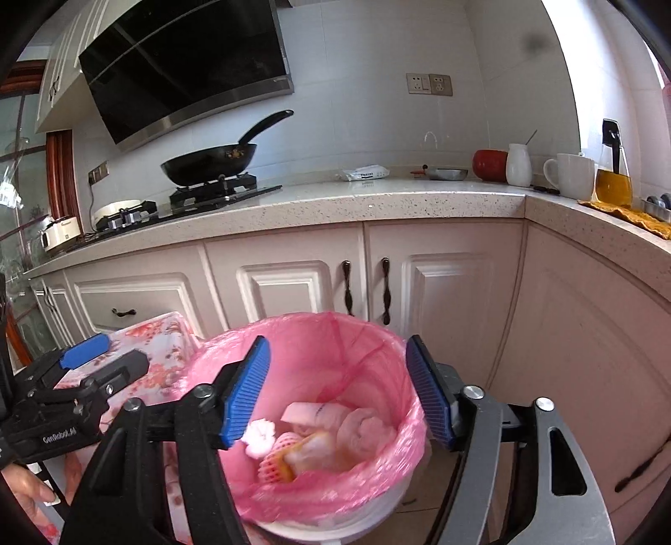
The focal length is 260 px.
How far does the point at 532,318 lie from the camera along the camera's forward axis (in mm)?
363

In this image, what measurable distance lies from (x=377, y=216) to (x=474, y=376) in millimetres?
442

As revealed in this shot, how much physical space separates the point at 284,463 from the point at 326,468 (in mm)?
56

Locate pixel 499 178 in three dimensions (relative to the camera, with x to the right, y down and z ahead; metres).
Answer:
(0.455, -0.276, 0.588)

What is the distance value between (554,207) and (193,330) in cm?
72.5

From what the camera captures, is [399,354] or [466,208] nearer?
[399,354]

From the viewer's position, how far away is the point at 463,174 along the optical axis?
583 millimetres

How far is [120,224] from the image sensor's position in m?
0.55

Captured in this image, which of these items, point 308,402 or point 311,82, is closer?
point 308,402

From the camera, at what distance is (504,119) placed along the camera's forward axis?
2.043 ft

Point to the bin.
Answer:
(335, 509)

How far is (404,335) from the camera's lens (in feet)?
1.58

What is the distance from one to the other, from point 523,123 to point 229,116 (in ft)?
3.43

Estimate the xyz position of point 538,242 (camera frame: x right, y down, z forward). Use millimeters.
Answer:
(327, -57, 327)

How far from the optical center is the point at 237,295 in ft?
1.55

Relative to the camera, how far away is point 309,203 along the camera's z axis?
363mm

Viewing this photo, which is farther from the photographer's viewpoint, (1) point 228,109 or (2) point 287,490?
(1) point 228,109

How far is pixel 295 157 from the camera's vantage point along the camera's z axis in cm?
87.9
